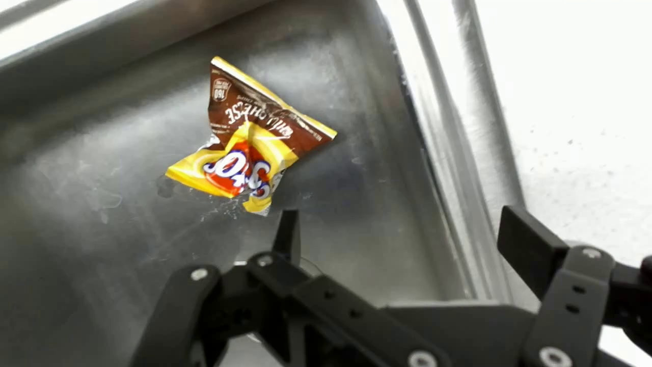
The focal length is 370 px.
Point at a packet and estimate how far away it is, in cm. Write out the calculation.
Location: (266, 134)
Edges: (212, 194), (275, 95)
Span in the image = √((275 − 212)² + (194 − 95)²) = 117 px
True span ≈ 10.5 cm
Distance from the camera = focal length × true span ÷ span in the image = 370 × 10.5 ÷ 117 = 33.2 cm
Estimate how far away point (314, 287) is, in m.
0.093
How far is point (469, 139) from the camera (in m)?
0.239
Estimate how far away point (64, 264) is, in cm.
39.2
